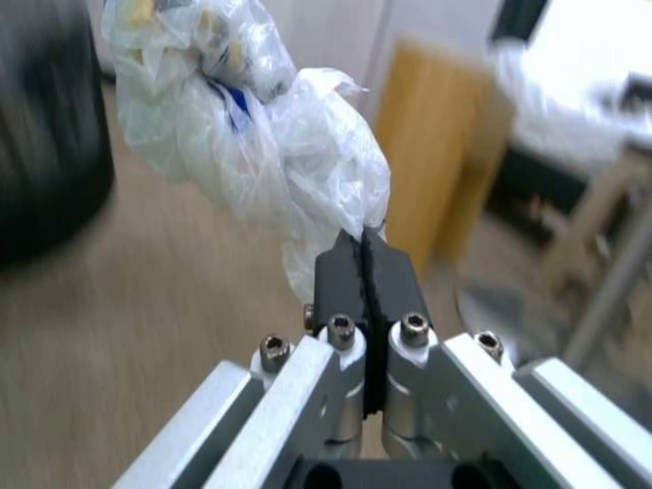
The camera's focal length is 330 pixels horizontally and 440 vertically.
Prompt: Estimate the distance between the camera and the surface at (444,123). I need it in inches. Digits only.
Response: 27.7

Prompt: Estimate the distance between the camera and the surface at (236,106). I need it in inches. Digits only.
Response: 5.7

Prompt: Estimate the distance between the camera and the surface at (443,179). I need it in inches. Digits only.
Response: 28.9

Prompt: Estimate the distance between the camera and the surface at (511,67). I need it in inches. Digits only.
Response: 68.4

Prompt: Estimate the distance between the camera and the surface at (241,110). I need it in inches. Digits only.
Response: 5.7

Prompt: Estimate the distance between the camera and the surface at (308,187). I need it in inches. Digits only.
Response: 5.6

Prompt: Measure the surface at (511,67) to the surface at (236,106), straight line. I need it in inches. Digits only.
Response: 79.0

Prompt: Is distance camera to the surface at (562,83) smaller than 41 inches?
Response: no

